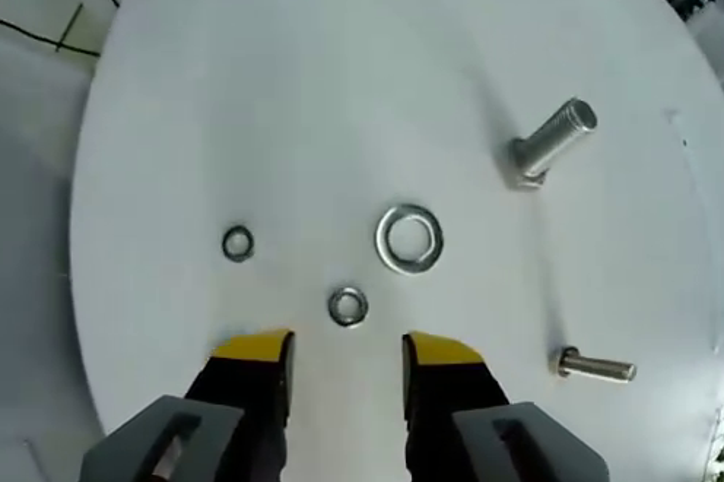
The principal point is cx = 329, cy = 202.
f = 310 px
Tell me the coordinates of the large upright bolt in the camera's frame of reference, where the axes are x right, y down, z forward, in centimetres.
[10.3, -2.8, 11.9]

